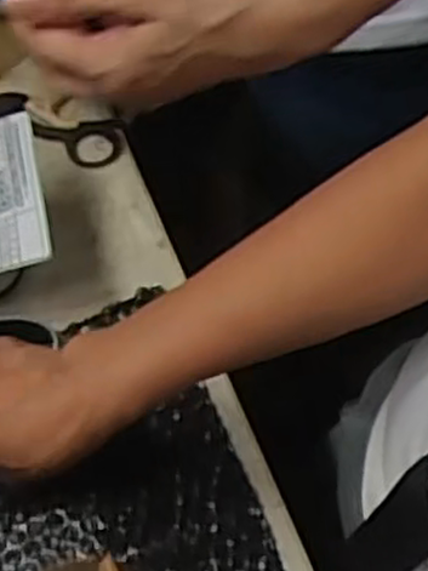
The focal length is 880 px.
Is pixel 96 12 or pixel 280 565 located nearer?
pixel 96 12

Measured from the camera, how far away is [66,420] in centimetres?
40.4

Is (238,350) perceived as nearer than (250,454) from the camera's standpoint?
Yes

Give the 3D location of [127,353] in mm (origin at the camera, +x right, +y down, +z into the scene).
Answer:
(-39, 31, 402)

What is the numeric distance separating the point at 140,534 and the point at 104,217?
0.690ft

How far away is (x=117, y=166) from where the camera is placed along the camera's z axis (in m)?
0.601

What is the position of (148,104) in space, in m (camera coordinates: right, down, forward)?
(-0.028, -0.079, 0.390)

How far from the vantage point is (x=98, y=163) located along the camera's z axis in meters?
0.606

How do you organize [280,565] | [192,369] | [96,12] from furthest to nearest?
[280,565] → [192,369] → [96,12]

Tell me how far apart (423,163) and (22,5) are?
0.577 feet

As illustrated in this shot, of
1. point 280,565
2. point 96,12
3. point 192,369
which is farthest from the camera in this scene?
point 280,565

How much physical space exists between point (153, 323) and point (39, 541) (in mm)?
181

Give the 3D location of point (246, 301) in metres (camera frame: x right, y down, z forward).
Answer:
(0.014, 0.007, 0.381)

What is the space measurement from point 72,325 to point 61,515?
0.118 m

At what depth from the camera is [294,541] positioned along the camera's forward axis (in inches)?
19.65

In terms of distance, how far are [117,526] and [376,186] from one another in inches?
10.38

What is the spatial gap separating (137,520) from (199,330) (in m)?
0.171

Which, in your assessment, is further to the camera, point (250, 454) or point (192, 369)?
point (250, 454)

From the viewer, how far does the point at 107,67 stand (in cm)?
36.6

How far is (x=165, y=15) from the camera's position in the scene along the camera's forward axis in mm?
347

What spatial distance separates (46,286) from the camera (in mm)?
571

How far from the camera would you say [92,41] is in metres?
0.368

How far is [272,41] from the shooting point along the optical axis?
354mm
